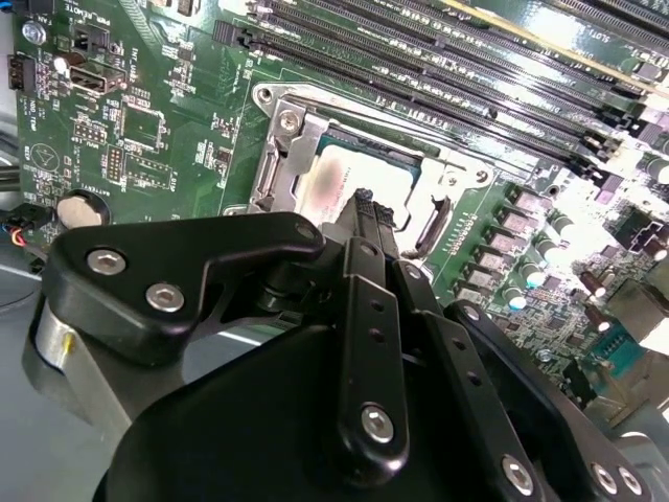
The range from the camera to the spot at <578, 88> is 15.1 centimetres.
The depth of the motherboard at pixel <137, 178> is 18.2 centimetres.
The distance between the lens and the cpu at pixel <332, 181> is 16.9 centimetres.
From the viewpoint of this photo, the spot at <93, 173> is 18.2 centimetres away.
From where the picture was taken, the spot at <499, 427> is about 7.2 centimetres away.
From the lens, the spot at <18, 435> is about 14.5 centimetres away.
